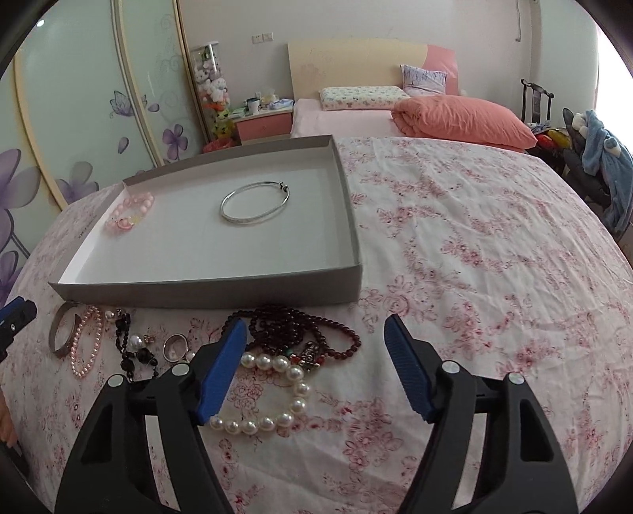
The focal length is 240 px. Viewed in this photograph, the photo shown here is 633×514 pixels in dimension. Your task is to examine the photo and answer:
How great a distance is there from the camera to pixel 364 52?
4.695 ft

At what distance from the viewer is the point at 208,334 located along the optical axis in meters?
0.141

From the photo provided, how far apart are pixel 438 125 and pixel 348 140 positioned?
30.60 inches

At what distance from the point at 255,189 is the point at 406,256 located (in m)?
0.167

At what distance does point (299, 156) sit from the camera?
274 millimetres

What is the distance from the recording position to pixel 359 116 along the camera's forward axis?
1322 mm

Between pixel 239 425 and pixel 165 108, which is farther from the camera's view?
pixel 165 108

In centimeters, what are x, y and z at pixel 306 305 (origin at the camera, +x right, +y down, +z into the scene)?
(-0.6, 3.0, 14.7)

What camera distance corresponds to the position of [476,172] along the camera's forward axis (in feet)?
0.831

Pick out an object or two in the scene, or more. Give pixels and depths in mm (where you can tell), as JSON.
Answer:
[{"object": "small ring", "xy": [176, 348]}, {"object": "silver bangle", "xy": [255, 202]}, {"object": "grey tray", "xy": [214, 291], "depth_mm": 133}, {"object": "floral cloth", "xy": [475, 257], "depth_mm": 162}, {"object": "white pearl bracelet", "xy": [273, 395]}, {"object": "pink bead bracelet", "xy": [129, 214]}]

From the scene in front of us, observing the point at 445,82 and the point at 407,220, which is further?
the point at 445,82

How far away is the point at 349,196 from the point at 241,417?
157 mm

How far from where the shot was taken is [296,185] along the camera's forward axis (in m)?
0.245

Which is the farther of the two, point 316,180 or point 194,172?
point 194,172

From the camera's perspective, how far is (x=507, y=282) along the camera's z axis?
0.467 ft

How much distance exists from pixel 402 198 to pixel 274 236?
12.5 centimetres

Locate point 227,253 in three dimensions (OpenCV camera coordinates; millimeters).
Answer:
(-71, -3, 188)

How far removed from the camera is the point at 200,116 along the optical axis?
1786mm
